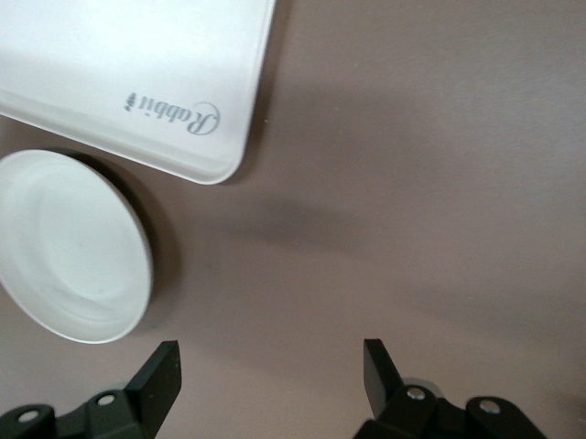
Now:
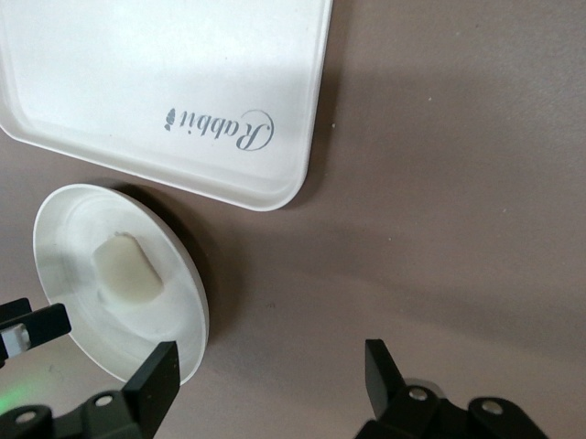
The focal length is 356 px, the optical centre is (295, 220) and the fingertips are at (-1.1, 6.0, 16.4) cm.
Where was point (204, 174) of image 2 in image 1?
[157, 150]
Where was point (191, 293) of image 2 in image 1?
[138, 256]
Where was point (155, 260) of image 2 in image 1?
[103, 224]
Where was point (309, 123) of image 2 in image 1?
[248, 117]
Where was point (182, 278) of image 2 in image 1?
[129, 242]
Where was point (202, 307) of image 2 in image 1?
[147, 270]
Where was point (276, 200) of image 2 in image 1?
[216, 176]
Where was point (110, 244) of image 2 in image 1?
[61, 207]
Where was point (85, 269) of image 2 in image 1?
[32, 230]
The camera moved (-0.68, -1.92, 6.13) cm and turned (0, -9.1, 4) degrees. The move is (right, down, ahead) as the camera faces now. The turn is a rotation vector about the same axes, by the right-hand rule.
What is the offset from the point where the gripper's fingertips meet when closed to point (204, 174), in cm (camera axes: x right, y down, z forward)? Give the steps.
Match in image 1: (157, 150)
Lens distortion: small
Without the rotation = (157, 150) rotated by (0, 9.1, -4) degrees = (214, 161)
Disparity in y = 161 - 174 = -13 px
Pixels from centre = 161 - 220 = -59 px
Depth = (focal length × move down - pixels from centre × move ahead) / disparity = (356 × (-1.92) - (-59) × 6.13) / (-13) = (-683.52 - (-361.67)) / (-13) = -321.85 / (-13) = 24.8 cm
Right of the camera = (x - centre x) × depth / focal length = (204 - 295) × 24.8 / 356 = -6.3 cm
Down from the camera = (y - centre y) × depth / focal length = (174 - 220) × 24.8 / 356 = -3.2 cm
From the fingertips = (right, down, depth) - fingertips = (-6.3, -3.2, 24.8) - (-1.1, 6.0, 16.4) = (-5.2, -9.2, 8.4) cm
Is that point where the fingertips would close? no
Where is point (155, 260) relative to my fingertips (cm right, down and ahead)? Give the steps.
Match in image 1: (103, 224)
Lens distortion: small
Without the rotation = (103, 224) rotated by (0, 9.1, -4) degrees = (171, 234)
Disparity in y = 234 - 260 = -26 px
Pixels from centre = 234 - 220 = 14 px
Depth = (focal length × move down - pixels from centre × move ahead) / disparity = (356 × (-1.92) - 14 × 6.13) / (-26) = (-683.52 - 85.82) / (-26) = -769.34 / (-26) = 29.6 cm
Right of the camera = (x - centre x) × depth / focal length = (155 - 295) × 29.6 / 356 = -11.6 cm
Down from the camera = (y - centre y) × depth / focal length = (260 - 220) × 29.6 / 356 = 3.3 cm
From the fingertips = (right, down, depth) - fingertips = (-11.6, 3.3, 29.6) - (-1.1, 6.0, 16.4) = (-10.5, -2.7, 13.2) cm
Is that point where the fingertips would close? no
